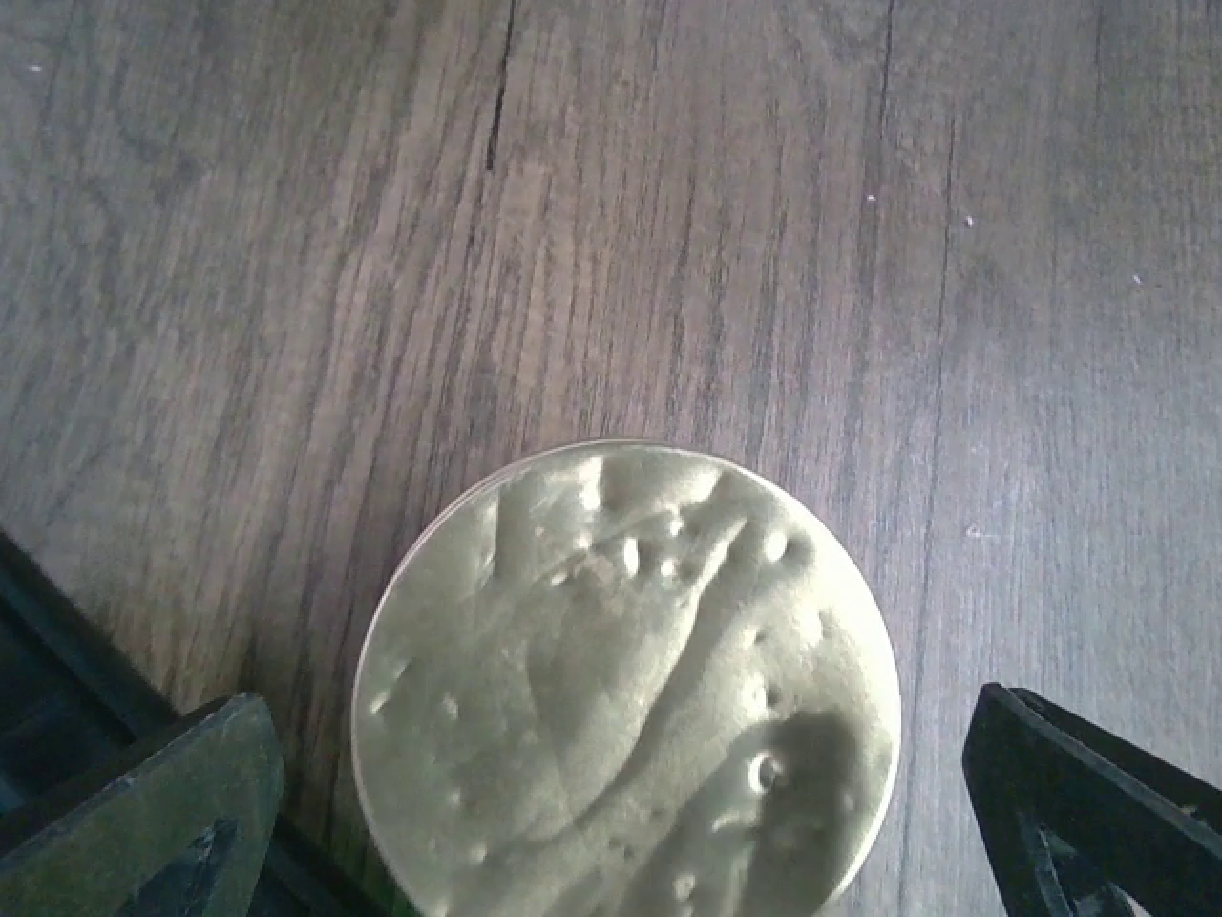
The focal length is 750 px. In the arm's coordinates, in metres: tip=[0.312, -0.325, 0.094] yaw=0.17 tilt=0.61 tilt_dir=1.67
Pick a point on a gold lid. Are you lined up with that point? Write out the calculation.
Gold lid: pixel (632, 669)
Going straight down, the gripper lands at: (619, 721)
Offset right in the picture ≈ 0.002 m
Offset up in the picture ≈ 0.008 m
Picture right, in the arm's axes = (cos(yaw), sin(yaw)) = (cos(0.17), sin(0.17)) = (0.986, 0.169)
Picture up, in the arm's axes = (-sin(yaw), cos(yaw)) = (-0.169, 0.986)
Move = offset right * picture right + offset up * picture up = 0.002 * (0.986, 0.169) + 0.008 * (-0.169, 0.986) = (0.001, 0.008) m
Goal = tip + move = (0.312, -0.325) + (0.001, 0.008) = (0.313, -0.317) m
Length of the move = sqrt(0.001^2 + 0.008^2) = 0.008 m
Lined up (within 0.02 m)? 0.008 < 0.02, so yes
